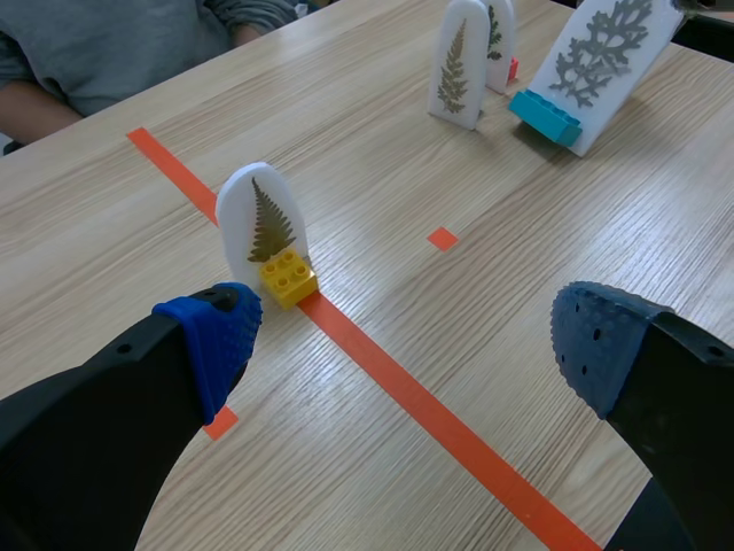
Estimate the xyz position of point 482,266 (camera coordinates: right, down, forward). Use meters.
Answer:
(0.088, -0.015, 0.355)

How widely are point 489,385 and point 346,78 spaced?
0.390 metres

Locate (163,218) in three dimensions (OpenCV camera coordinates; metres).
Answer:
(-0.185, -0.060, 0.400)

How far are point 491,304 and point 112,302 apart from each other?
0.957 feet

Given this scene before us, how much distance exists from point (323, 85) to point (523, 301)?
342 mm

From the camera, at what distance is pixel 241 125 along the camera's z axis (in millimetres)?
475

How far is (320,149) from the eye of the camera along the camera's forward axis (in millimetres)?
446

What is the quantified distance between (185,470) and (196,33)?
681 mm

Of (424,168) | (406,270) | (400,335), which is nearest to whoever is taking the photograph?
(400,335)

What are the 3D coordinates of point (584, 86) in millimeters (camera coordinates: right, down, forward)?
(197, -184, 413)

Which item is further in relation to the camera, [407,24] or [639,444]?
[407,24]

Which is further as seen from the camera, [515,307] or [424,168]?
[424,168]

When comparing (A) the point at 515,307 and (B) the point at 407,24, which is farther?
(B) the point at 407,24

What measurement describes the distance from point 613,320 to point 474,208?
1.003 feet

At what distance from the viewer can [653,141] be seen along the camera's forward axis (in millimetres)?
432

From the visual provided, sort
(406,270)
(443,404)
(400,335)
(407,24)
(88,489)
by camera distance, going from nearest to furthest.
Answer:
(88,489), (443,404), (400,335), (406,270), (407,24)

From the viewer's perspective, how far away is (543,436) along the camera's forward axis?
0.914 ft

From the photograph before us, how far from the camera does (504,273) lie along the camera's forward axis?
0.351 meters

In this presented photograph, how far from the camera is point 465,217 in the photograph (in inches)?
15.20

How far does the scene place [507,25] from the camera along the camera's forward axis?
0.434 metres

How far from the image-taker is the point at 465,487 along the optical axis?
0.264 m

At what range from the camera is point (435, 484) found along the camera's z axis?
0.868ft

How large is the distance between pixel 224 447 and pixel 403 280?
0.564ft
